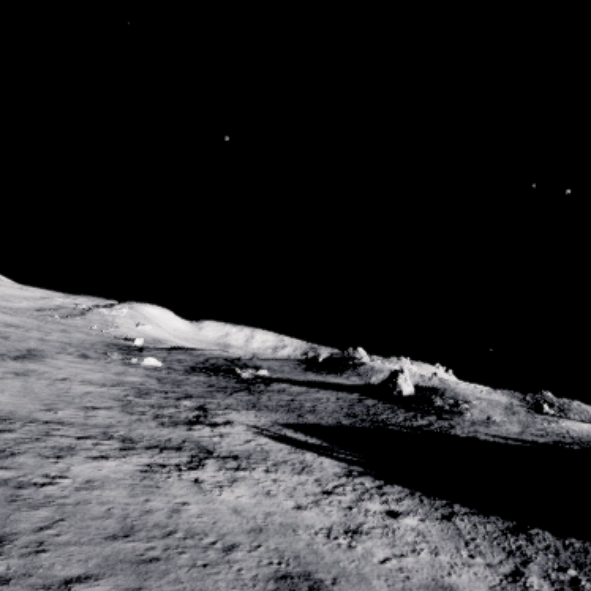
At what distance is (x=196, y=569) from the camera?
42.3ft

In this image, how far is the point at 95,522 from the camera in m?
14.0

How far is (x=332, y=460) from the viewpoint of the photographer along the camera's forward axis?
3234 cm

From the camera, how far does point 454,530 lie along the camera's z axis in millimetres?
23163

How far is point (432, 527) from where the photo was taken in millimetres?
22998

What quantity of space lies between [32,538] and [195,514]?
6.08 meters

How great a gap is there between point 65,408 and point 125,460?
388 inches

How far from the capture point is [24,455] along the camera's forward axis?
59.4ft

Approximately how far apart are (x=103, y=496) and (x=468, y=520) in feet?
57.3

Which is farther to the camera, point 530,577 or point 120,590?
point 530,577

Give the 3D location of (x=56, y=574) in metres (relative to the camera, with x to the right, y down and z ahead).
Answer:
(-5.51, 6.46, 10.65)

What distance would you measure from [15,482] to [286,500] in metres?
11.2

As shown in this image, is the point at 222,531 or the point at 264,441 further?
the point at 264,441

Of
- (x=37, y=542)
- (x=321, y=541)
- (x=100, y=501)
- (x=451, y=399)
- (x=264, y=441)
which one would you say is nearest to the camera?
(x=37, y=542)

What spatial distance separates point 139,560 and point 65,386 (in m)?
27.6

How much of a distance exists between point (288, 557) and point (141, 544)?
4.70 meters

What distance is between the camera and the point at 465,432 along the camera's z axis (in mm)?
49671

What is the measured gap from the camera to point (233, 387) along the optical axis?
60033 mm

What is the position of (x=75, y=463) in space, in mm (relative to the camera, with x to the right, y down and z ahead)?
(-8829, 6803, 18805)

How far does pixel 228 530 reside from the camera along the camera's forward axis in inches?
642

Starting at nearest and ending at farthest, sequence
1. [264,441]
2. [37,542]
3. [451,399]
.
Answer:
[37,542]
[264,441]
[451,399]

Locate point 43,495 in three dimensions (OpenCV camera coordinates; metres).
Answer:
(-8.07, 6.46, 14.87)

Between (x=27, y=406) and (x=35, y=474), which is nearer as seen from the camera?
(x=35, y=474)
